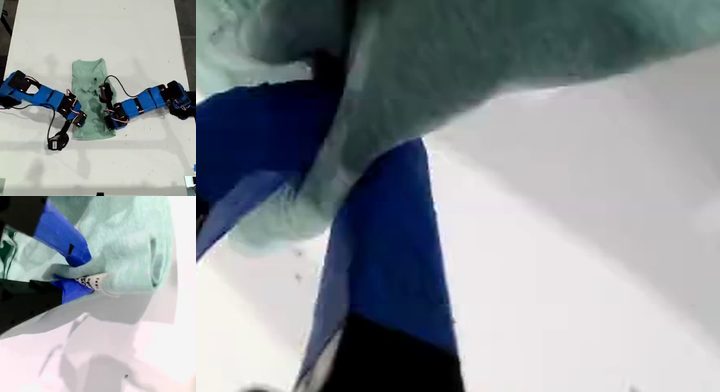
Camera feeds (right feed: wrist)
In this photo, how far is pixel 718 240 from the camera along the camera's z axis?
0.136 m

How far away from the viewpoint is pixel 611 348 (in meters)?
0.161

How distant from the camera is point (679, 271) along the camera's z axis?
0.143 metres

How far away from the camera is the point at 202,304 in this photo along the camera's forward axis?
22.1cm

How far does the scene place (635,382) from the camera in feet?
0.542

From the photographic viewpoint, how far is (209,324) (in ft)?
0.741

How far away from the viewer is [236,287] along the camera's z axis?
20.8cm

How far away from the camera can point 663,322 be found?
0.152 meters

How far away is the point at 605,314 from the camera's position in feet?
0.514
